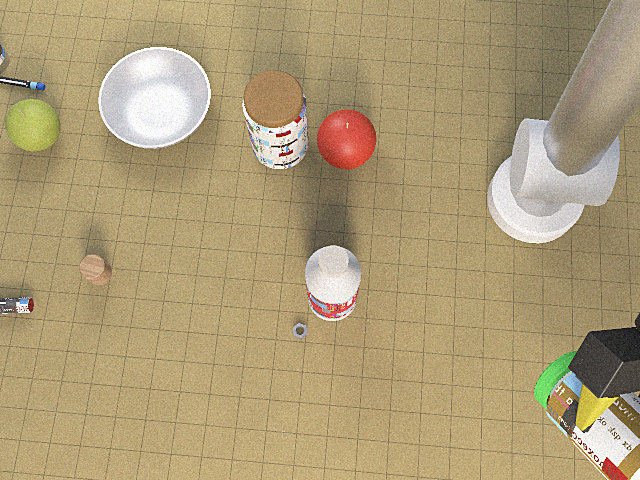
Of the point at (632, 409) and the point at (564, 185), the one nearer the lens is the point at (632, 409).
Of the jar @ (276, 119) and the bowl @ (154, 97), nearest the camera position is the jar.
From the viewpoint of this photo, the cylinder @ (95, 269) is 85.1 centimetres away.
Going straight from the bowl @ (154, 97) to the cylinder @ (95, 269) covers 24.7 centimetres.
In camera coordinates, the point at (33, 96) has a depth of 95.7 centimetres.
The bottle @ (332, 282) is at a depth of 73.4 centimetres.
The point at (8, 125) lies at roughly 88.7 centimetres from the camera.
